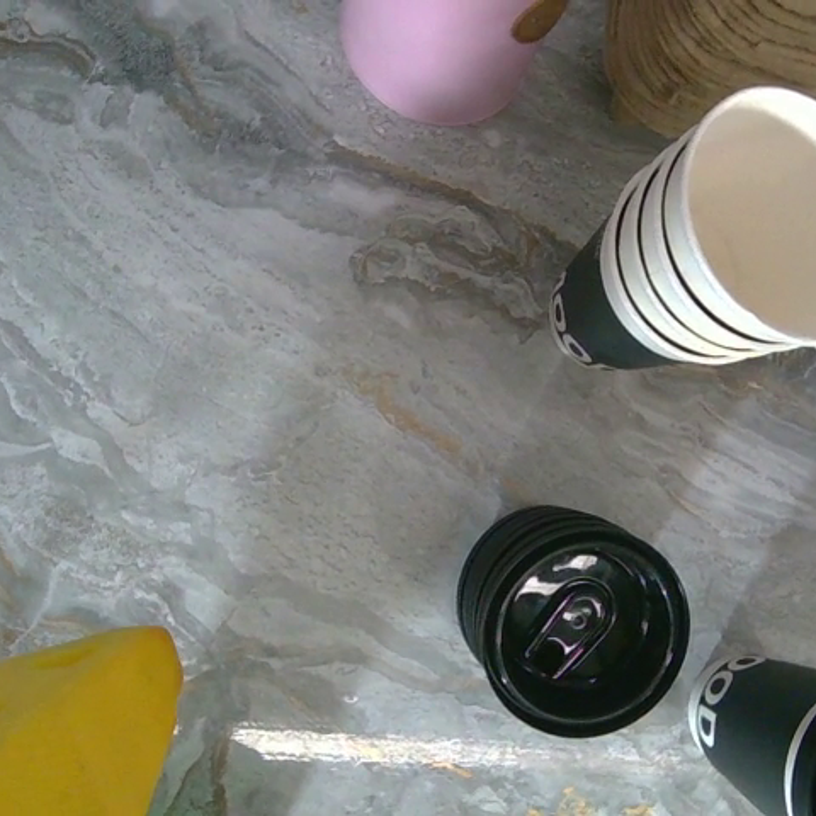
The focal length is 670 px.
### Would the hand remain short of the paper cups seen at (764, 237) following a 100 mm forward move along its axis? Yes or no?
yes

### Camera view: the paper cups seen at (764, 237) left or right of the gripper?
Right, judging by the image.

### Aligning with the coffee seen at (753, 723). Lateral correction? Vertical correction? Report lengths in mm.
Slide 116 mm to the right and 192 mm down.

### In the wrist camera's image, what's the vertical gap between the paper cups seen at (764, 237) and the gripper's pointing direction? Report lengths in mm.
That's 15 mm up, gripper frame.

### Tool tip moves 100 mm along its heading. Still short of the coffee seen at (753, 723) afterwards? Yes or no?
yes

